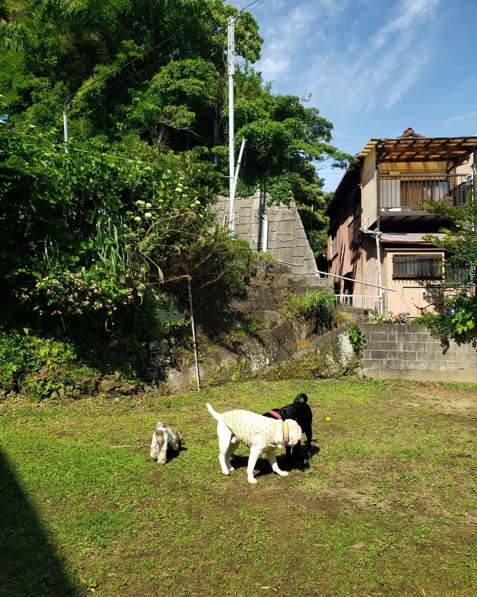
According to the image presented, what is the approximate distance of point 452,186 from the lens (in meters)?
13.7

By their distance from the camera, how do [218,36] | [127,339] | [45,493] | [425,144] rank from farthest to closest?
[218,36] > [425,144] > [127,339] > [45,493]

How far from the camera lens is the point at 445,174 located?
12.9 metres

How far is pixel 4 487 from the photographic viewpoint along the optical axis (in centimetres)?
438

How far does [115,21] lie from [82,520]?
57.6 feet

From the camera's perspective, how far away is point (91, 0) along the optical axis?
15.7 meters

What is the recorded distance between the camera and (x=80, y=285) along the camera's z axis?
6570mm

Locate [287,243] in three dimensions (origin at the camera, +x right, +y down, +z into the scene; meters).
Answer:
(1.63, -1.85, 14.81)

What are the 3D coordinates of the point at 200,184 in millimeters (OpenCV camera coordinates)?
(-1159, -3450, 13477)

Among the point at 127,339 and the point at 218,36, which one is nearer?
the point at 127,339

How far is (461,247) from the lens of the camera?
9680 mm

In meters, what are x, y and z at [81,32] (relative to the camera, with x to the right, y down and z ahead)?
(-5.86, -9.96, 16.62)

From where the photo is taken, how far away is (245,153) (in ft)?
51.8

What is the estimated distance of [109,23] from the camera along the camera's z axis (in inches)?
639

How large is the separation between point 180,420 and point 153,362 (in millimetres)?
1708

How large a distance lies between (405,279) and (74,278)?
9765mm

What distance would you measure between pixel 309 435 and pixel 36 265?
4290 mm

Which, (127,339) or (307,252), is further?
(307,252)

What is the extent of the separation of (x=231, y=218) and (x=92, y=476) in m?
8.86

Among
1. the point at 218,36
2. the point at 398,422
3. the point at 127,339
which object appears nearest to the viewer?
the point at 398,422

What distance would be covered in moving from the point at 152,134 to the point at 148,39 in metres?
3.65

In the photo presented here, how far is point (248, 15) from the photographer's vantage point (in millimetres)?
17422

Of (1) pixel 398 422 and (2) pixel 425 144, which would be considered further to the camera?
(2) pixel 425 144
